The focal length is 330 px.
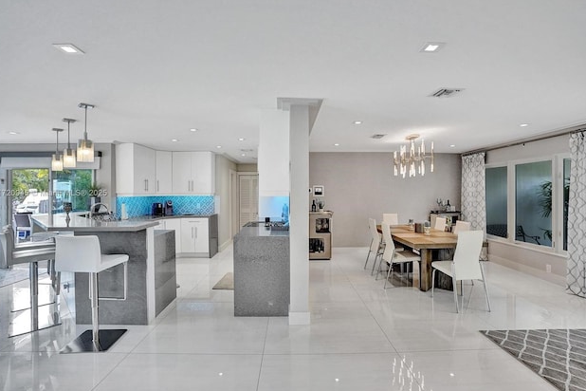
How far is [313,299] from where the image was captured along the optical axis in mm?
4390

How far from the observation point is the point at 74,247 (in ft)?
9.78

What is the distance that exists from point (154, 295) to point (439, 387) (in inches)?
115

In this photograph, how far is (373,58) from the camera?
2.38 meters

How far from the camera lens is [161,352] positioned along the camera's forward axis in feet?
9.65

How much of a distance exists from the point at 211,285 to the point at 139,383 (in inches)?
105

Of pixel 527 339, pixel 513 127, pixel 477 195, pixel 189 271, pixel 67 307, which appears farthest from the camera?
pixel 477 195

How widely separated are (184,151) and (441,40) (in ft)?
20.5

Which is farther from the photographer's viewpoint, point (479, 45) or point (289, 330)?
point (289, 330)

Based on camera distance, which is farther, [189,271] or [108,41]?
[189,271]

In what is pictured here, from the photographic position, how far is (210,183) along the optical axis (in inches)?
291

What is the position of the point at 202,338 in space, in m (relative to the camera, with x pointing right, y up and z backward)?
(-0.88, -1.39, -3.22)

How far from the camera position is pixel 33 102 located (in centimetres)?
341

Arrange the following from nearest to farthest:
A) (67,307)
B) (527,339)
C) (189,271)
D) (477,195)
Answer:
1. (527,339)
2. (67,307)
3. (189,271)
4. (477,195)

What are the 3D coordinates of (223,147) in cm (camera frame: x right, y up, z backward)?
(-145, 100, -689)

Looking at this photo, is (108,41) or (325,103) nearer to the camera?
(108,41)

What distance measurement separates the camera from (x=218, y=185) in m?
7.86

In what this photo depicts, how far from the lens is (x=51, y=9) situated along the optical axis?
1725 millimetres

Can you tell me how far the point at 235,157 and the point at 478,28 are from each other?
7.11m

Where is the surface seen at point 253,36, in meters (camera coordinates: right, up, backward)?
(-0.24, 0.98, -2.04)

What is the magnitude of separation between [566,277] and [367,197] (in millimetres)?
4034

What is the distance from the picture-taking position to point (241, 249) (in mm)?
3782

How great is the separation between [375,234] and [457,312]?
210cm
